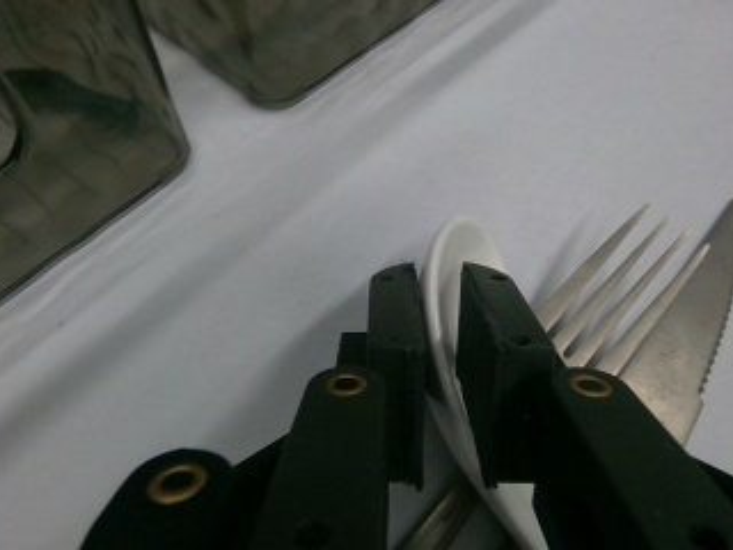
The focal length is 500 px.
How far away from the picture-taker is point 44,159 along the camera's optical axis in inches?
4.29

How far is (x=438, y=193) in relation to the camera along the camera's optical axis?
144 mm

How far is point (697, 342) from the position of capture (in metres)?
0.124

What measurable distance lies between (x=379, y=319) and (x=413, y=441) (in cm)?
2.1

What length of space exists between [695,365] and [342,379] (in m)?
0.100

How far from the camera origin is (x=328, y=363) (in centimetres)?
11.9

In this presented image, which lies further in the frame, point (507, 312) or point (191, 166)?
point (191, 166)

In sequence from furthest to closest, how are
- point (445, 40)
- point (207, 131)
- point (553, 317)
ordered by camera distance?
point (445, 40) → point (207, 131) → point (553, 317)

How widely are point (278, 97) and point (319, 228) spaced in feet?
0.151

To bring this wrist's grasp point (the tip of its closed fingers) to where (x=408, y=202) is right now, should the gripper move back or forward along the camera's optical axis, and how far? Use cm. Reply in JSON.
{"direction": "forward", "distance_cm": 3.0}

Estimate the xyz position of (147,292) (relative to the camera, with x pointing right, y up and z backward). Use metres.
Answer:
(-0.054, -0.004, -0.126)

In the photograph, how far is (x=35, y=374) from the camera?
0.116 m

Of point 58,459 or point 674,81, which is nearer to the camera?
point 58,459

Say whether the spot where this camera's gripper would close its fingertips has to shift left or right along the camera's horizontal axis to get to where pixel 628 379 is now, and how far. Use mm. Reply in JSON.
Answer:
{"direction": "right", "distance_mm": 48}

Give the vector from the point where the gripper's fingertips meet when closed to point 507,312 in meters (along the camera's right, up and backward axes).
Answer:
(0.007, 0.000, 0.031)

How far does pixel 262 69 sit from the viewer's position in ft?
0.469

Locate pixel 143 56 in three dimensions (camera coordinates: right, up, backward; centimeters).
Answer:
(-5.0, 4.9, -11.3)

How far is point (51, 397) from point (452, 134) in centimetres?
12.7

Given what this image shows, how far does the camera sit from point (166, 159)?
136 mm

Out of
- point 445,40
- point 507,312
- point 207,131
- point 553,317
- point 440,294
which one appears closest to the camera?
point 507,312

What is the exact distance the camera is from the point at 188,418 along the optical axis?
0.112m

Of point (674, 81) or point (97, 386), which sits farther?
point (674, 81)

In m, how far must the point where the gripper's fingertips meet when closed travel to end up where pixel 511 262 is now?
0.032

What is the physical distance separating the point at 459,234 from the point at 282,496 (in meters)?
0.084

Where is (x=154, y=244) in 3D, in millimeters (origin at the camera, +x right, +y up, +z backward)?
(-55, 8, -132)

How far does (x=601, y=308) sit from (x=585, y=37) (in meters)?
0.112

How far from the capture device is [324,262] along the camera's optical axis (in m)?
0.132
